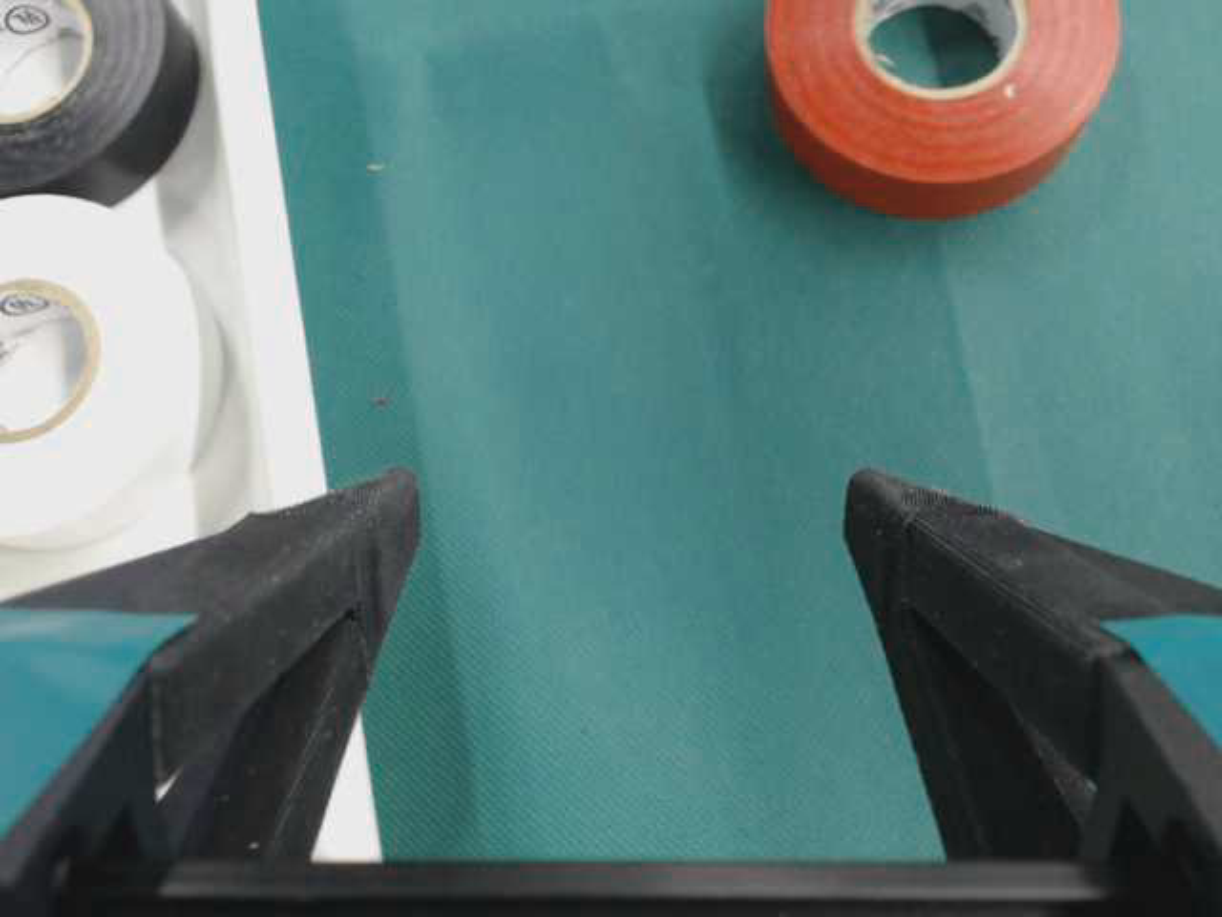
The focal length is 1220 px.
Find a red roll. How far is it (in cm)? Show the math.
Pixel: (905, 151)
Edges: (778, 108), (1096, 108)
Apparent size = 1096 - 778 = 318 px
Real size: about 6.4 cm
Distance from the camera = focal length * real size / apparent size = 1220 * 6.4 / 318 = 24.6 cm
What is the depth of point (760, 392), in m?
0.261
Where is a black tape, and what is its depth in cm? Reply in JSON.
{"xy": [111, 132], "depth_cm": 27.1}
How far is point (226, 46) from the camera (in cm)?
24.5
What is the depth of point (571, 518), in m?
0.259
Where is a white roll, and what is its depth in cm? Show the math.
Pixel: (107, 342)
Edges: (109, 211), (109, 533)
Apparent size = 533 - 211 = 322 px
Real size: about 7.0 cm
Distance from the camera = focal length * real size / apparent size = 1220 * 7.0 / 322 = 26.5 cm
